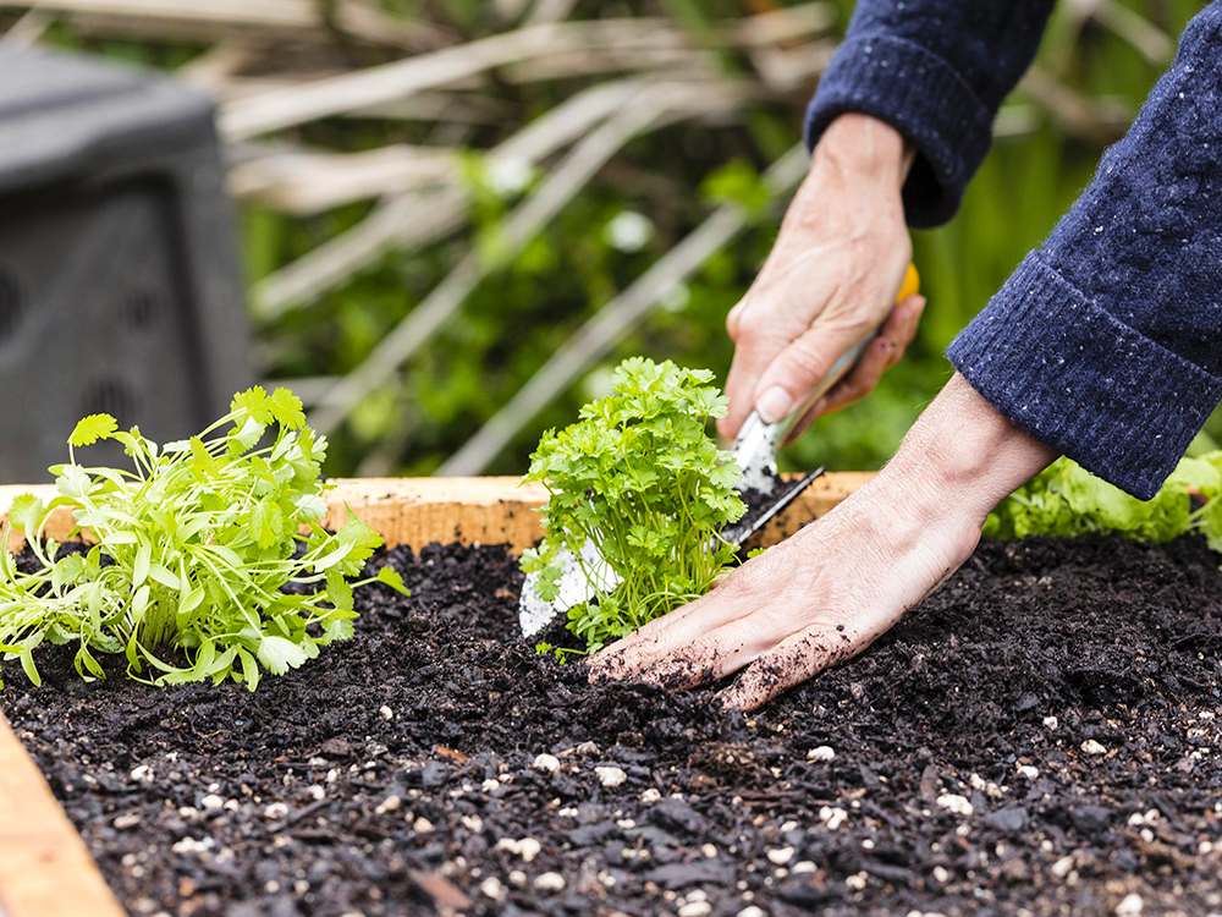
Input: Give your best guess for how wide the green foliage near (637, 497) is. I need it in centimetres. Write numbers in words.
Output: Nine centimetres.
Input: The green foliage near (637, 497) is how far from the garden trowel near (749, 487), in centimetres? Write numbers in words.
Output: Thirteen centimetres.
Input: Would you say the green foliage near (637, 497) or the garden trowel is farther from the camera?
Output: The garden trowel.
